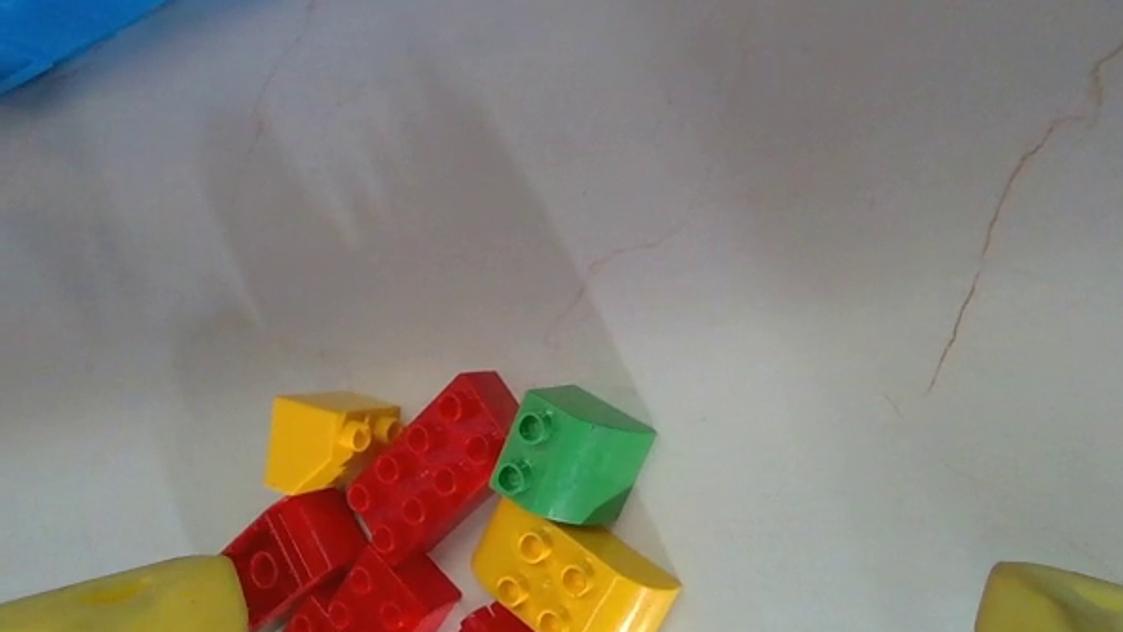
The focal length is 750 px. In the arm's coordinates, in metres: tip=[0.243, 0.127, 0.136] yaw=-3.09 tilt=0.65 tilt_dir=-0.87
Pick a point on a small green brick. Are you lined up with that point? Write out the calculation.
Small green brick: at (573, 454)
Going straight down, the gripper lands at: (798, 469)
Offset right in the image: about -0.057 m
Offset up in the image: about 0.003 m
Image right, in the arm's axes = (cos(yaw), sin(yaw)) = (cos(-3.09), sin(-3.09)) = (-0.999, -0.052)
Image up, in the arm's axes = (-sin(yaw), cos(yaw)) = (0.052, -0.999)
Move = offset right * image right + offset up * image up = -0.057 * (-0.999, -0.052) + 0.003 * (0.052, -0.999) = (0.057, 0.000) m
Target = tip + move = (0.243, 0.127) + (0.057, 0.000) = (0.300, 0.127) m
Distance to move = sqrt(0.057^2 + 0.000^2) = 0.057 m
Lined up (within 0.02 m)? 0.057 >= 0.02, so no
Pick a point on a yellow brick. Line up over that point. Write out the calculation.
Yellow brick: at (577, 585)
Going straight down, the gripper lands at: (798, 469)
Offset right in the image: about -0.058 m
Offset up in the image: about -0.035 m
Image right, in the arm's axes = (cos(yaw), sin(yaw)) = (cos(-3.09), sin(-3.09)) = (-0.999, -0.052)
Image up, in the arm's axes = (-sin(yaw), cos(yaw)) = (0.052, -0.999)
Move = offset right * image right + offset up * image up = -0.058 * (-0.999, -0.052) + (-0.035) * (0.052, -0.999) = (0.056, 0.038) m
Target = tip + move = (0.243, 0.127) + (0.056, 0.038) = (0.299, 0.165) m
Distance to move = sqrt(0.056^2 + 0.038^2) = 0.068 m
Lined up to begin with (within 0.02 m)? 0.068 >= 0.02, so no
